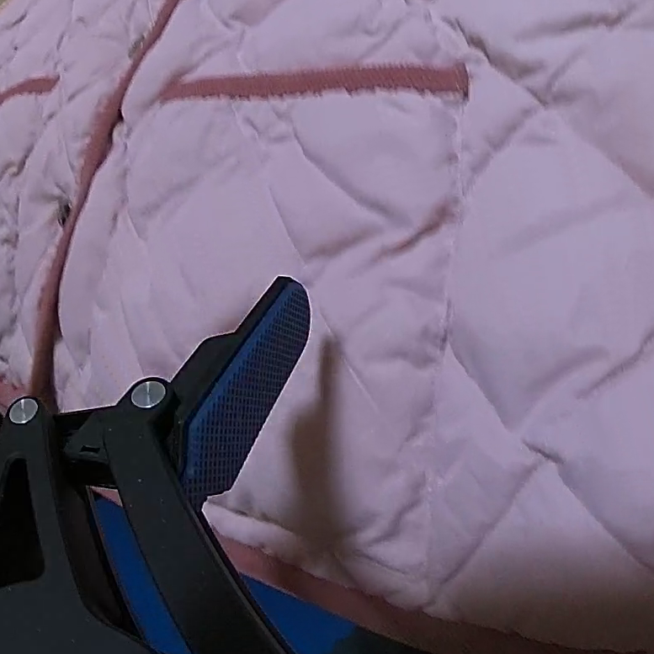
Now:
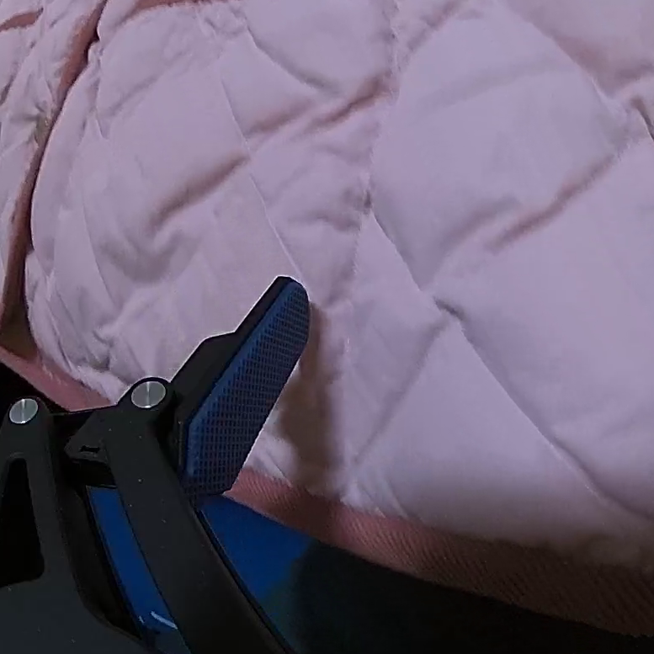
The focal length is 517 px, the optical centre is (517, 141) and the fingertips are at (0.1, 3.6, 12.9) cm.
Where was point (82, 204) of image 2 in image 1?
[121, 309]
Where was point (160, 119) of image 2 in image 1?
[205, 230]
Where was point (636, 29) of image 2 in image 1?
out of view
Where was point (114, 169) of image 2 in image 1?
[157, 280]
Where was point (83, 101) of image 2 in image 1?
[113, 191]
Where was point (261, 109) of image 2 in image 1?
[320, 232]
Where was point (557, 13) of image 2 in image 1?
[625, 141]
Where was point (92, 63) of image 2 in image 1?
[118, 147]
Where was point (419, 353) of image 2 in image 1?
[512, 491]
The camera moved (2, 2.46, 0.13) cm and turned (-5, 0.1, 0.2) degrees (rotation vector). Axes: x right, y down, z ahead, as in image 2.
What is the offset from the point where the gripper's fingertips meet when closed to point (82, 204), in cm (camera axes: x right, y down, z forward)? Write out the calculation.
Match in image 1: (121, 309)
Lens distortion: too large to triangulate
Depth by eye: about 13.8 cm
Right of the camera: about -15.9 cm
Down from the camera: about 2.3 cm
Offset = (right, down, depth) - fingertips = (-15.9, 2.3, 13.8) - (0.1, 3.6, 12.9) = (-16.0, -1.3, 0.9) cm
Would the fingertips close on that exact spot? no
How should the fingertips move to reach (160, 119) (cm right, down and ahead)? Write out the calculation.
Match in image 1: (205, 230)
Lens distortion: too large to triangulate
Depth by eye: about 14.9 cm
Right of the camera: about -12.5 cm
Down from the camera: about -0.8 cm
Offset = (right, down, depth) - fingertips = (-12.5, -0.8, 14.9) - (0.1, 3.6, 12.9) = (-12.6, -4.4, 2.0) cm
Would the fingertips close on that exact spot? no
